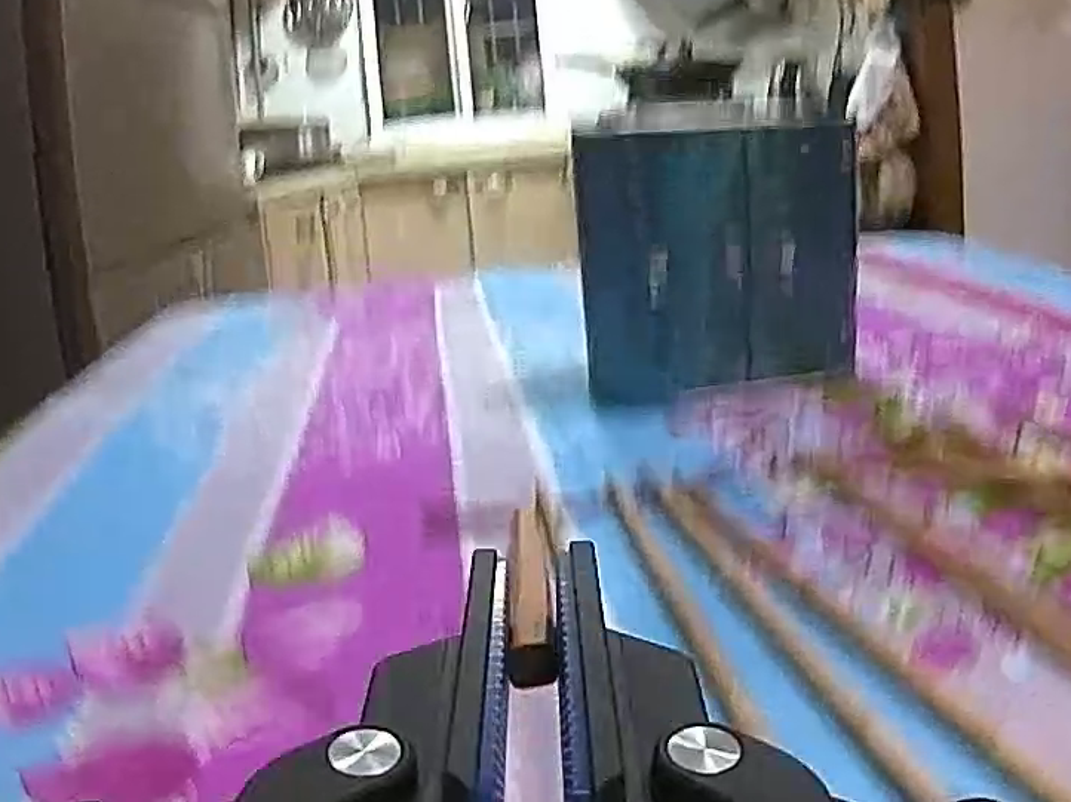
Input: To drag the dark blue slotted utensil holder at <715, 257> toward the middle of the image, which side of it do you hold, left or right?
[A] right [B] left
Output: [B] left
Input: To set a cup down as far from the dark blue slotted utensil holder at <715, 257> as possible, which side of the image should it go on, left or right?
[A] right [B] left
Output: [B] left
